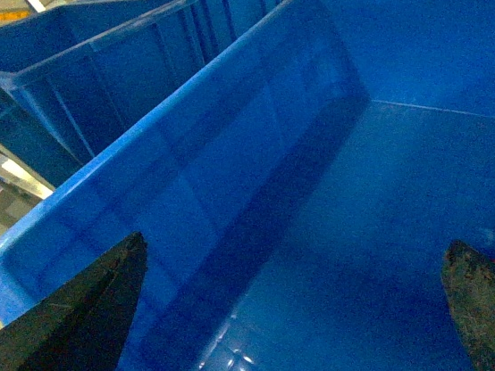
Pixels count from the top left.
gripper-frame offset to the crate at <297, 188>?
right by 3.0 centimeters / down by 15.9 centimeters / forward by 26.8 centimeters

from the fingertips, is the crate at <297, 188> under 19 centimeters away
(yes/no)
no

